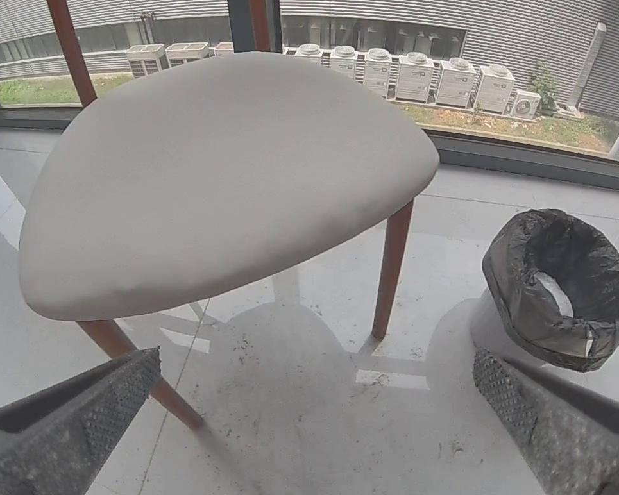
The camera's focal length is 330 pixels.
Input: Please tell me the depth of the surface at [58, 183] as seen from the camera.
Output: Depth: 26.7 centimetres.
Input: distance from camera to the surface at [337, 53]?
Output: Somewhere near 80.0 centimetres.
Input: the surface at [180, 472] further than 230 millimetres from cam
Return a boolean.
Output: true
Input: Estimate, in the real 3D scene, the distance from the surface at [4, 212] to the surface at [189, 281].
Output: Straight line: 107.7 centimetres.
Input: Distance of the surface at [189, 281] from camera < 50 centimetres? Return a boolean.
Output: true
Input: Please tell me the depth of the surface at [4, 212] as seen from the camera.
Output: 82.4 centimetres or so.
